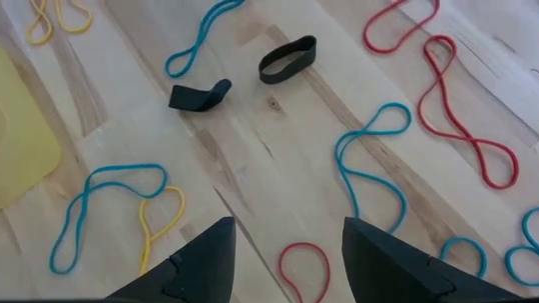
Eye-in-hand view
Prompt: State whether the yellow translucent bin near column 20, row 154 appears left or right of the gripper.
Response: Left

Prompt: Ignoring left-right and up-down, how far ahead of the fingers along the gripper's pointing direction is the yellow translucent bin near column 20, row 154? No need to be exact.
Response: Approx. 0.16 m

